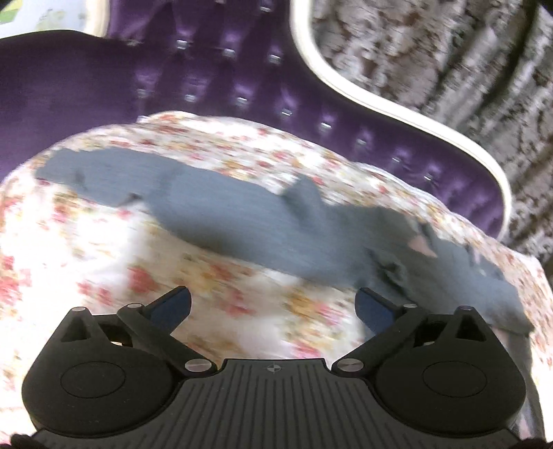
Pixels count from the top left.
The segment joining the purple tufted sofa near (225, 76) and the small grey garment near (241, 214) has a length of 361 millimeters.
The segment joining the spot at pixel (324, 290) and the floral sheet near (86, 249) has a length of 203 millimeters.
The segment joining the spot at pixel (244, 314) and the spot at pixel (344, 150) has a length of 463 millimeters.
